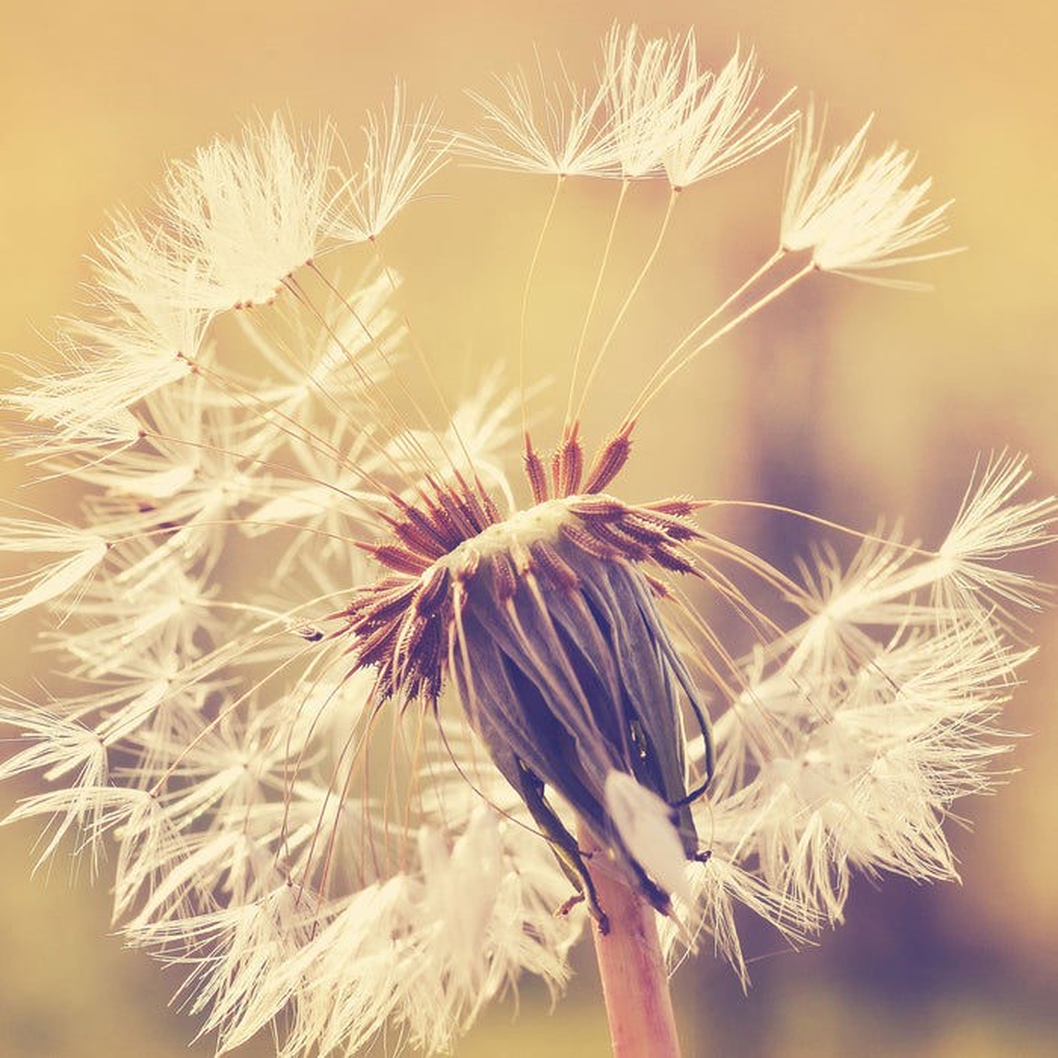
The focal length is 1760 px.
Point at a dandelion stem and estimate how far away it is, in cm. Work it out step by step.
Position in the image: (632, 968)
Edges: (584, 829), (653, 1055)
Size in pixels = √((653 − 584)² + (1055 − 829)²) = 236 px
True size ≈ 1.0 cm
Distance = focal length × true size / size in pixels = 1760 × 1.0 / 236 = 7.5 cm
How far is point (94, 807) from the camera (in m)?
0.086
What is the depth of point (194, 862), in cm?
8.8
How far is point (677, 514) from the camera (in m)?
0.077
